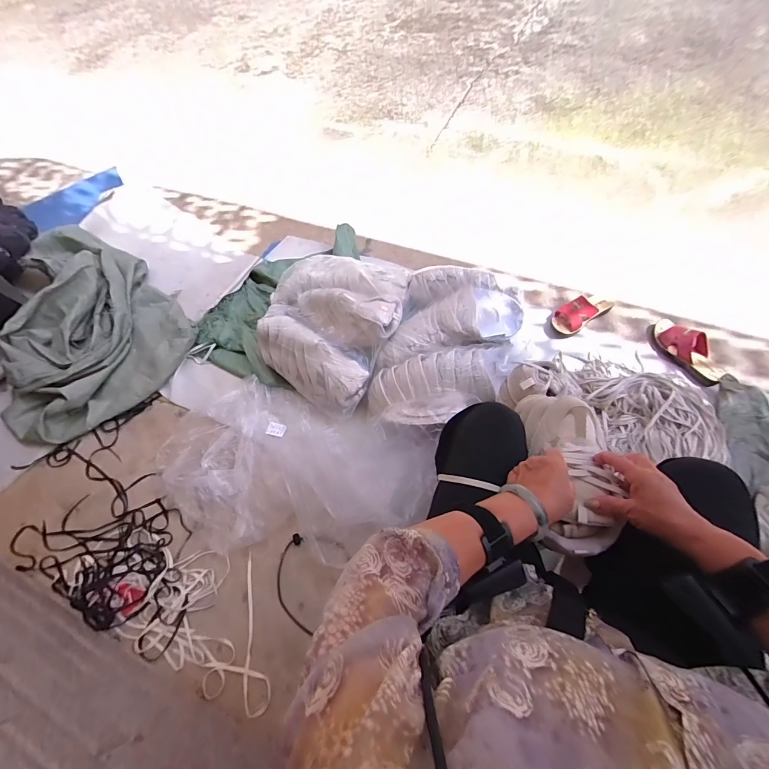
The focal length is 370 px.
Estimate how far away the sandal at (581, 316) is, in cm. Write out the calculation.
Opposite edges: (556, 332), (604, 299)
True span ≈ 18.1 cm
Span in the image = sqrt((604 - 556)^2 + (332 - 299)^2) = 58 px
Distance from the camera = focal length * true span / span in the image = 370 * 18.1 / 58 = 115.5 cm
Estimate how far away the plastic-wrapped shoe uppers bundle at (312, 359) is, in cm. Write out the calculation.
Opposite edges: (256, 327), (360, 400)
True span ≈ 34.4 cm
Span in the image = sqrt((360 - 256)^2 + (400 - 327)^2) = 127 px
Distance from the camera = focal length * true span / span in the image = 370 * 34.4 / 127 = 100.2 cm
